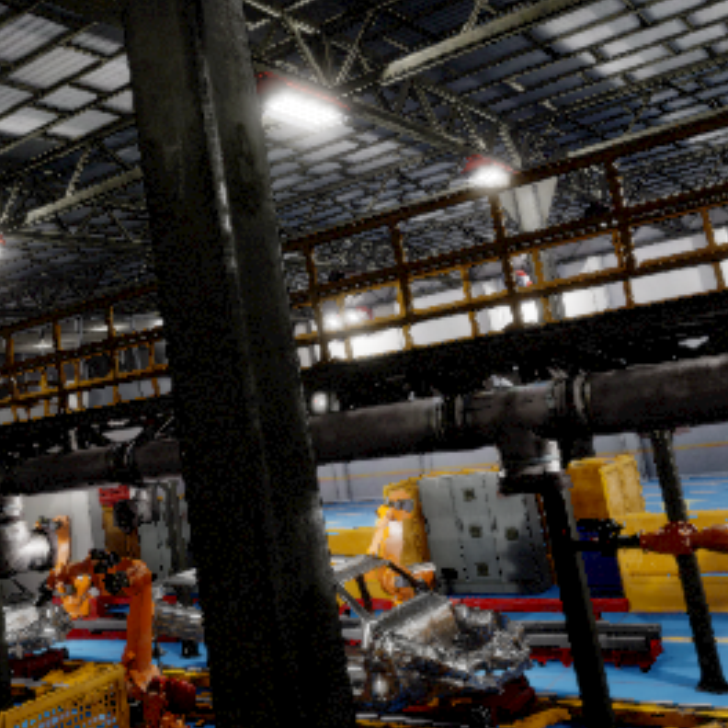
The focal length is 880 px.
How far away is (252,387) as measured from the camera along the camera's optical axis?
11.8ft

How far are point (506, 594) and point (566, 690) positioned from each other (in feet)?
19.0

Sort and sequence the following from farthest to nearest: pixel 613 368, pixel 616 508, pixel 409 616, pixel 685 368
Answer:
pixel 616 508 → pixel 409 616 → pixel 613 368 → pixel 685 368

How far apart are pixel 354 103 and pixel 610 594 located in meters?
9.65

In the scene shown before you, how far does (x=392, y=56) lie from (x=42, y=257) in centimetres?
1346

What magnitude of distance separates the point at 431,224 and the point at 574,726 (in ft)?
64.3

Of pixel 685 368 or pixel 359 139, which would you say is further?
pixel 359 139

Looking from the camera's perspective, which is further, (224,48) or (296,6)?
(296,6)

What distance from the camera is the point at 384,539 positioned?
14.3 meters

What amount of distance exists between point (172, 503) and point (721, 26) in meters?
12.3

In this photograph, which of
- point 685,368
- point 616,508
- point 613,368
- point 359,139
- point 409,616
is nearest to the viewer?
point 685,368

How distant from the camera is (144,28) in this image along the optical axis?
3766 millimetres

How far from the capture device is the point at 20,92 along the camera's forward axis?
40.8ft

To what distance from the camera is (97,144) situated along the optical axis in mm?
14596

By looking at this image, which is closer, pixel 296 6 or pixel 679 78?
pixel 296 6

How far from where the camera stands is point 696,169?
27189 mm

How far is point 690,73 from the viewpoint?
17.4 m

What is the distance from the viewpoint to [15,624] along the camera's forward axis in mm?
14906

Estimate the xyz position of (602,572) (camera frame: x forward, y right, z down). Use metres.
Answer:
(16.42, 3.86, 3.47)

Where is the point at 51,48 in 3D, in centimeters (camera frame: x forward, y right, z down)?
(1111, -425, -429)

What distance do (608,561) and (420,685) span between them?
690 cm

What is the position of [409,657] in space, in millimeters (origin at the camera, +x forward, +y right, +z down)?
(10199, 390, 3172)

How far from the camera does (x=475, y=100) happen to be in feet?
56.2
